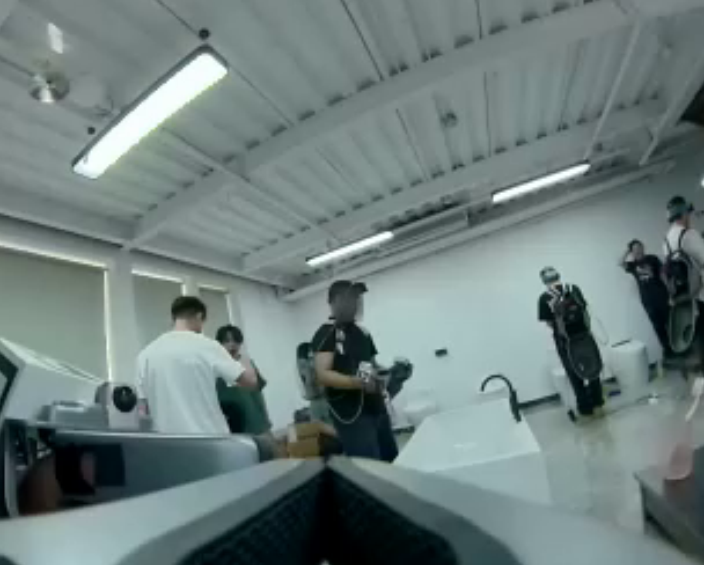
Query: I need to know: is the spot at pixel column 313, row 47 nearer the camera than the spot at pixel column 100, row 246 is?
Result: Yes
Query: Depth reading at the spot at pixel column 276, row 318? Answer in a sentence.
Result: It's about 4.87 m away.
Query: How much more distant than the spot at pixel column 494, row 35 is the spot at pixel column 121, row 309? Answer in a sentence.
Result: The spot at pixel column 121, row 309 is 0.96 m farther back.
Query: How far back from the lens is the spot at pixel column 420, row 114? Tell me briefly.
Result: Approximately 2.66 m.
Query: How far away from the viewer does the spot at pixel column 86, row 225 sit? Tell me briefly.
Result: Somewhere near 2.52 m.
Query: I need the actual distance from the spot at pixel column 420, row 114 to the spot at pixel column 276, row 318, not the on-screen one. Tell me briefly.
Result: Roughly 3.32 m in a straight line.
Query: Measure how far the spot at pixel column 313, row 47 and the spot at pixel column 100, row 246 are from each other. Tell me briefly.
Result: Roughly 2.62 m in a straight line.
